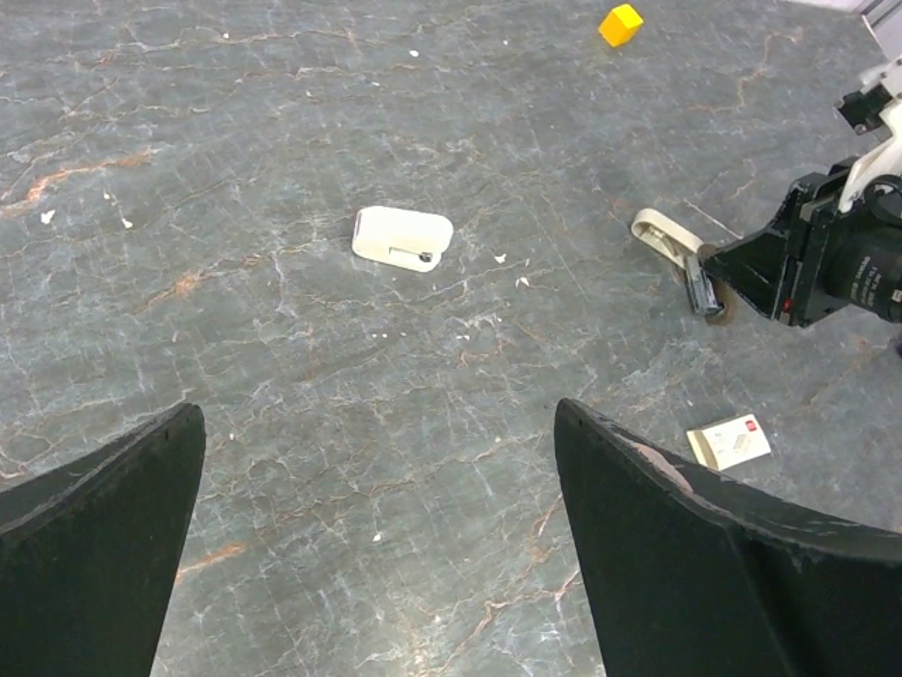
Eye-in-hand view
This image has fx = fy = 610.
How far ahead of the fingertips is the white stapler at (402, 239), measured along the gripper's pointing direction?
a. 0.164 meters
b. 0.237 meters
b
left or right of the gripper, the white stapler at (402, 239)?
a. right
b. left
a
